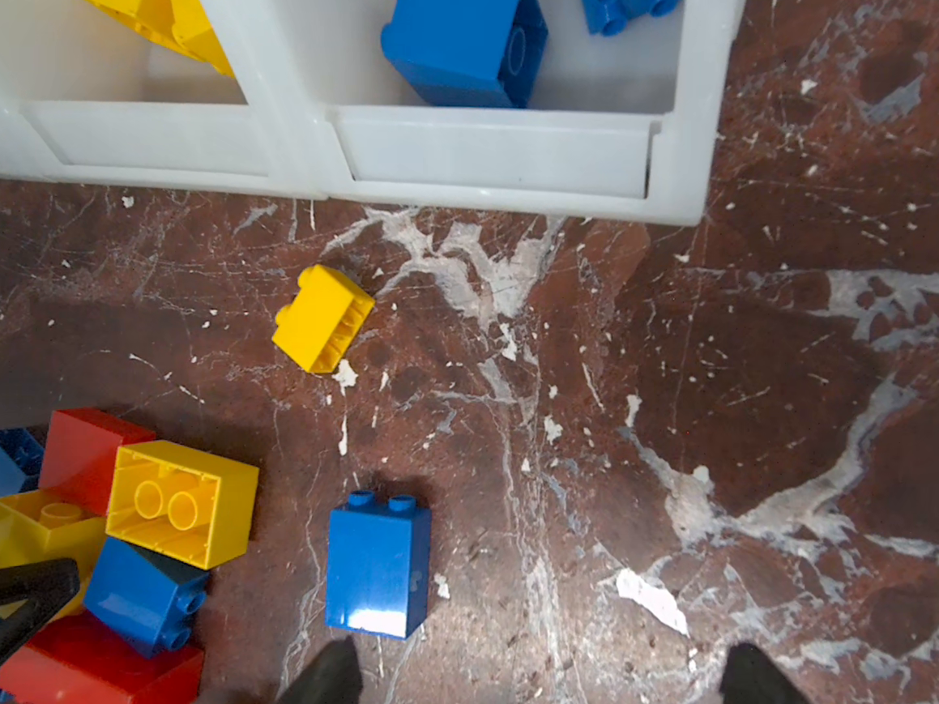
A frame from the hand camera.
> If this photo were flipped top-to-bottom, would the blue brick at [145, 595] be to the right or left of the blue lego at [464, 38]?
left
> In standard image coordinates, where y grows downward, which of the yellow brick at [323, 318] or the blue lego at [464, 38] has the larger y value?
the yellow brick
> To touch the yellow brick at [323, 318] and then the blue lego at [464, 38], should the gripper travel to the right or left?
right
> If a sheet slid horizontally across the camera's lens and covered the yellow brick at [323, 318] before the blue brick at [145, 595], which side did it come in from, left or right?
right
